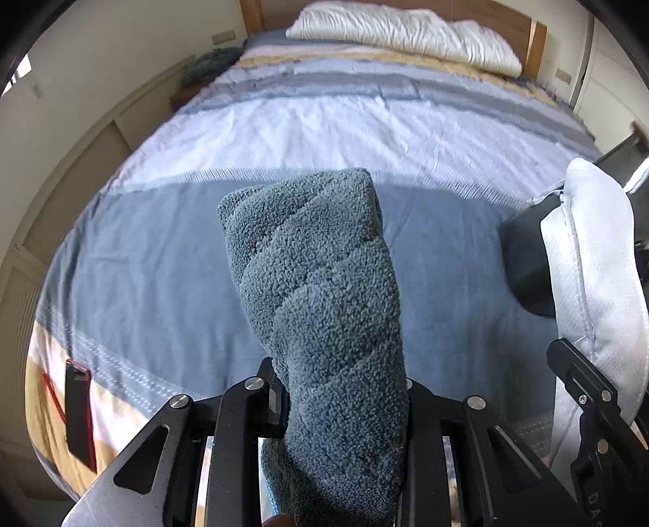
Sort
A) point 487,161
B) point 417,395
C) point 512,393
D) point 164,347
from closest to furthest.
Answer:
point 417,395 → point 512,393 → point 164,347 → point 487,161

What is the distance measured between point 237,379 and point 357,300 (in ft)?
0.608

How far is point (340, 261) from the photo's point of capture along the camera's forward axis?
0.069 m

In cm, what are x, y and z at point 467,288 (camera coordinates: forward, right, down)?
(22.8, 14.6, 1.2)

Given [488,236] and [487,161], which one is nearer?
[488,236]

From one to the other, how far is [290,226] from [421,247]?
214mm

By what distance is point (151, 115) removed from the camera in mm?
946

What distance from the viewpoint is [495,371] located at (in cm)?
18.5

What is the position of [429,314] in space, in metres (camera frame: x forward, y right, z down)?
(0.220, 0.098, 0.036)

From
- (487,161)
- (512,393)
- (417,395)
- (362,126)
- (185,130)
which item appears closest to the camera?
(417,395)

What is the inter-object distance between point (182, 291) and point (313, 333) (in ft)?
0.796

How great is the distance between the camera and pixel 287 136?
1.276 feet

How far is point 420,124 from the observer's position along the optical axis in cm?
39.1

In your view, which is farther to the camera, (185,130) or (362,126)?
(185,130)

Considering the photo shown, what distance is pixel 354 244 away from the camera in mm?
70

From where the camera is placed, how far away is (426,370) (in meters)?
0.197

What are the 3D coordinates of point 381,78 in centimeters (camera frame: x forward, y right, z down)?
(55.7, 16.6, -58.6)

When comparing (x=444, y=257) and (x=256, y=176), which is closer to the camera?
(x=444, y=257)

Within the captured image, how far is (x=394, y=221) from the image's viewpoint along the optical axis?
0.901 ft

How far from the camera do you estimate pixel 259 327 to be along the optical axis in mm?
75

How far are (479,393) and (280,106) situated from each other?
62.4 cm

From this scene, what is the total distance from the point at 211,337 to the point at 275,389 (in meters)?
0.172

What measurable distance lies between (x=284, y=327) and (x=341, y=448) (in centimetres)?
3.7
